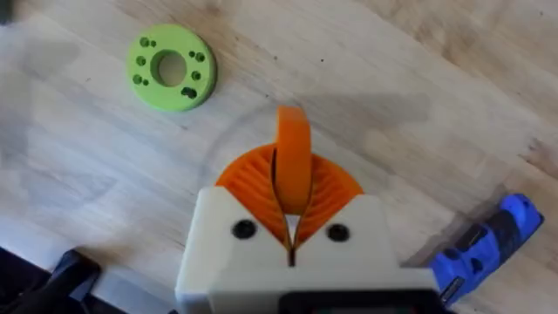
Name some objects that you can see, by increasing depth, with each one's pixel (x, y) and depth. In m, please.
green plastic ring: [146, 51]; 0.322 m
blue and black tool: [459, 269]; 0.334 m

